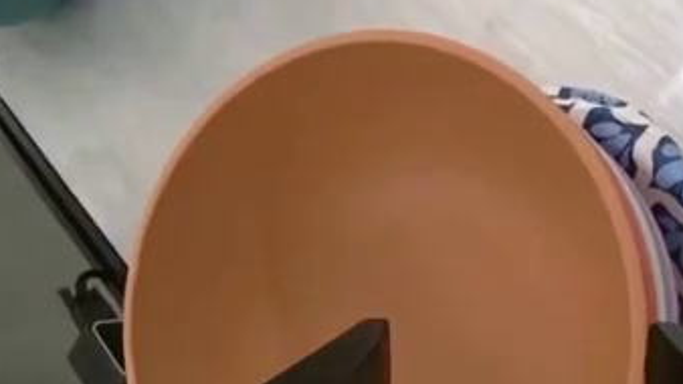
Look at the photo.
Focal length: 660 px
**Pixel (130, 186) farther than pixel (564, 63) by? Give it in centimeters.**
roughly 16 centimeters

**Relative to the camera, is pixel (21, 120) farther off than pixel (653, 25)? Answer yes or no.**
yes

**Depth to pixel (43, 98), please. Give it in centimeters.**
roughly 53 centimeters

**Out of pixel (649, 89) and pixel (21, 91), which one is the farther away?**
pixel (21, 91)

